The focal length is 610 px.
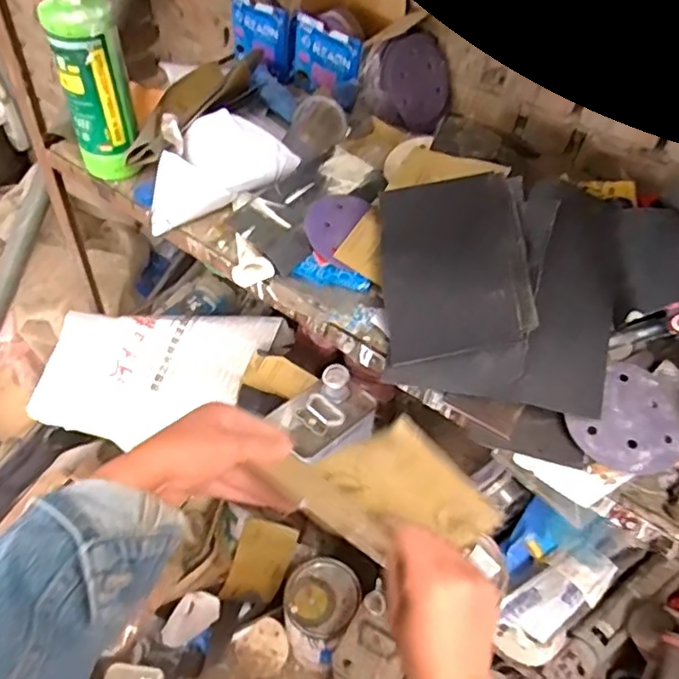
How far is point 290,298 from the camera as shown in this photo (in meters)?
0.727

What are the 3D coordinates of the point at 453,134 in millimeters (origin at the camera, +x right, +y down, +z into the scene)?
(155, -279, 828)

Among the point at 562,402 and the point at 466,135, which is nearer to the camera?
the point at 562,402

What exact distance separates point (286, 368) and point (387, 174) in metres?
0.432

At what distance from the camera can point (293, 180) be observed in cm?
77.8

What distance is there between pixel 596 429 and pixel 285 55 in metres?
0.766

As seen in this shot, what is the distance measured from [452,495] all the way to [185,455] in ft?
0.846

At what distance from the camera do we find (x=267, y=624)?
4.537 ft

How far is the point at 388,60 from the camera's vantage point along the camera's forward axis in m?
0.913

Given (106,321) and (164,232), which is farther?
(106,321)

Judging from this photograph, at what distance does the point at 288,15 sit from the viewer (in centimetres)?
95.5

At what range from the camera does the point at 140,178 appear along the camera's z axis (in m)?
0.828

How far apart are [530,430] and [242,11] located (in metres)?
0.821

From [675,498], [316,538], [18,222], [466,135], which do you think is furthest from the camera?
[316,538]

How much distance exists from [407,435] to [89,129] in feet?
1.836

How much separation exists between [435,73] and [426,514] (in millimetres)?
708

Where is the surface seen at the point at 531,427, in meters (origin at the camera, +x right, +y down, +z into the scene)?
(0.197, 0.090, 0.625)

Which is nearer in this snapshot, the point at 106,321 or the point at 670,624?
the point at 670,624

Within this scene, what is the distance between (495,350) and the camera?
0.629 metres

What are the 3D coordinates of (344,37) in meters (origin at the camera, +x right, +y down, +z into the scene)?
(0.007, -0.453, 0.912)

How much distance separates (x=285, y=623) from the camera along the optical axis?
137.5 centimetres

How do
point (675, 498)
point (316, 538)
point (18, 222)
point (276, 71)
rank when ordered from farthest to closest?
point (316, 538) > point (18, 222) > point (276, 71) > point (675, 498)

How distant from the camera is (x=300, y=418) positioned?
3.268ft
